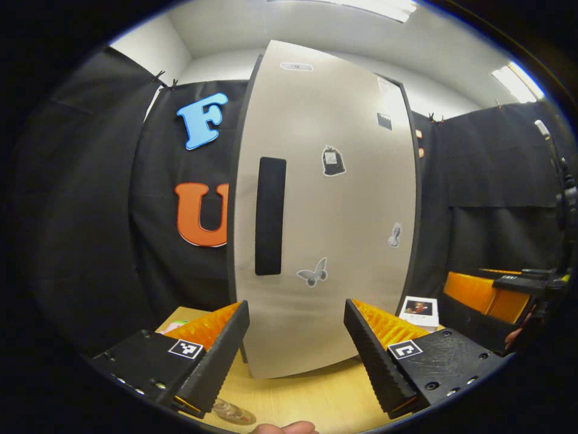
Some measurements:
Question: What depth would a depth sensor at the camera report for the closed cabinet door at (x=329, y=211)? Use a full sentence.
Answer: From the lens, the closed cabinet door at (x=329, y=211) is about 31 cm away.

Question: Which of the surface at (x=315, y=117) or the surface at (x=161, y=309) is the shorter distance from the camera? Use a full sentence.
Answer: Between the surface at (x=315, y=117) and the surface at (x=161, y=309), the one closer to the camera is the surface at (x=315, y=117).

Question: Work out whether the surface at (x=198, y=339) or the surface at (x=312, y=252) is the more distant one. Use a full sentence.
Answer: Checking the surface at (x=198, y=339) against the surface at (x=312, y=252), the farther from the camera turns out to be the surface at (x=312, y=252).

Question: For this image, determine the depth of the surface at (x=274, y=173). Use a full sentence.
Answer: The range from the camera to the surface at (x=274, y=173) is 29 cm.

